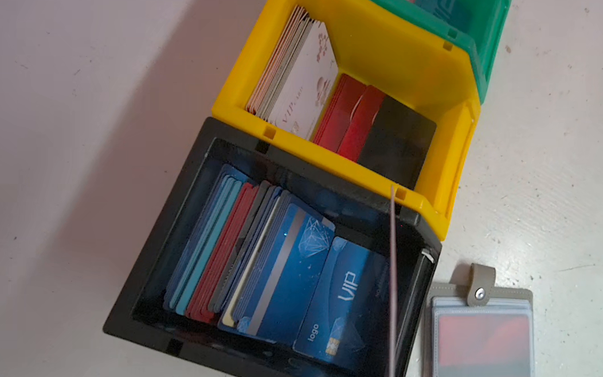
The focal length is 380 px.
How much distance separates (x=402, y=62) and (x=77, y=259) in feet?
0.873

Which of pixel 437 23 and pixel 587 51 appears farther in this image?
pixel 587 51

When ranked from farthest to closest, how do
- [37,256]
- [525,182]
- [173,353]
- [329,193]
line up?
[525,182] → [37,256] → [329,193] → [173,353]

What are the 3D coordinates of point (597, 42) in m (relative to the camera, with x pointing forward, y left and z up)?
(0.382, -0.334, 0.157)

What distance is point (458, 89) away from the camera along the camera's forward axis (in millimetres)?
293

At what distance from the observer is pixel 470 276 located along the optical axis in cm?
30.8

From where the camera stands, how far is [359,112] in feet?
1.087

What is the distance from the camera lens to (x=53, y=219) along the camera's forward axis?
305 mm

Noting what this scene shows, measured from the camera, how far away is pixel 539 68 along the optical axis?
1.202 feet

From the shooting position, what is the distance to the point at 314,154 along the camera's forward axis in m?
0.241

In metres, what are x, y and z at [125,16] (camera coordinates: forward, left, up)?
(0.344, 0.129, 0.124)

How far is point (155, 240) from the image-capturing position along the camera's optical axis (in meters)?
0.230

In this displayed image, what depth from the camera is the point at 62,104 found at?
325 mm

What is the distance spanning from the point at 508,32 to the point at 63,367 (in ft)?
1.503

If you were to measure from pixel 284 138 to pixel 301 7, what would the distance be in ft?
0.355

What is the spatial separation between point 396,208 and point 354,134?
0.334 ft

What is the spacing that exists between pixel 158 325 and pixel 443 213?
20.3cm

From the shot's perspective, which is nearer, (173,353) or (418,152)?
(173,353)

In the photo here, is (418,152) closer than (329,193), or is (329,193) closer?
(329,193)

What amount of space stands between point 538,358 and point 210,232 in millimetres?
291

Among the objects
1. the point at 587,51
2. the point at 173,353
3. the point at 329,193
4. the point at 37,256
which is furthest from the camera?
the point at 587,51

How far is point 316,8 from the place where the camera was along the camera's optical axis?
28.9 cm

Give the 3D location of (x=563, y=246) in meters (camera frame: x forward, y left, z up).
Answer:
(0.324, -0.253, -0.051)
